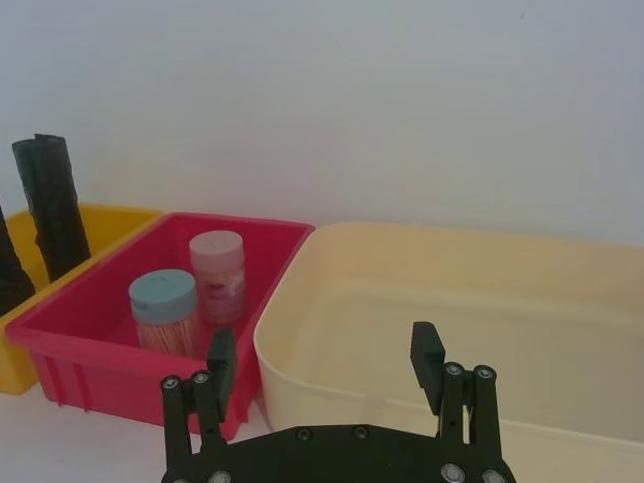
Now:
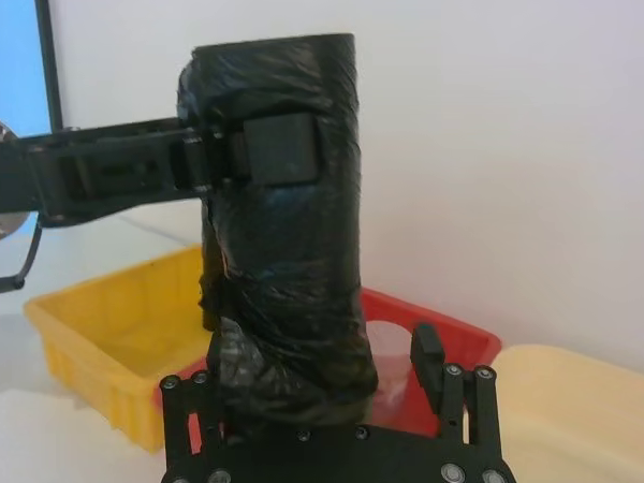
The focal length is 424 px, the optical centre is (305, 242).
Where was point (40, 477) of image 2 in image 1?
out of view
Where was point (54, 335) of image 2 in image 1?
out of view
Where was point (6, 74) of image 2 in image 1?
out of view
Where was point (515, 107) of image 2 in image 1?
[304, 35]
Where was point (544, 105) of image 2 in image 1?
[325, 31]
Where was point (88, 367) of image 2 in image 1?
out of view
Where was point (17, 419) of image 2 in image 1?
out of view
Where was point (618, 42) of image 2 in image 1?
out of view
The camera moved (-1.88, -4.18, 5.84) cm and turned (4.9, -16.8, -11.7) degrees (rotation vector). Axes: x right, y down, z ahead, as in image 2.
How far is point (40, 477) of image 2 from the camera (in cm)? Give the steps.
In image 1: out of view, so can't triangulate
Depth ≈ 30.0 cm
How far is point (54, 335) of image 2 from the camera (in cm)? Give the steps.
In image 1: out of view, so can't triangulate
Depth ≈ 33.2 cm
